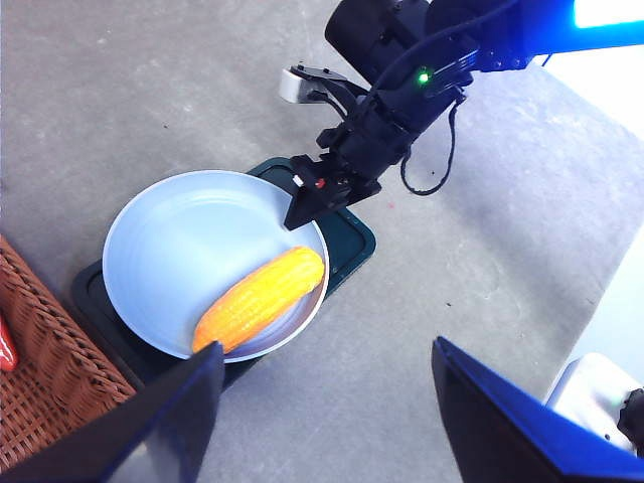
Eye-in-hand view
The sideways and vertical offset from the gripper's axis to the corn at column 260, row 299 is 6 centimetres to the left and 11 centimetres down.
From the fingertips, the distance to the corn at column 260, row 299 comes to 28 centimetres.
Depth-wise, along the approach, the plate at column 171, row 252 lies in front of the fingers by 31 centimetres.
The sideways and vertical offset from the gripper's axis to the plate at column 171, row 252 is 15 centimetres to the left and 9 centimetres down.
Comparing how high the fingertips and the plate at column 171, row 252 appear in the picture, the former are lower.
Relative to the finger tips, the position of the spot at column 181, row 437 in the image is lower.
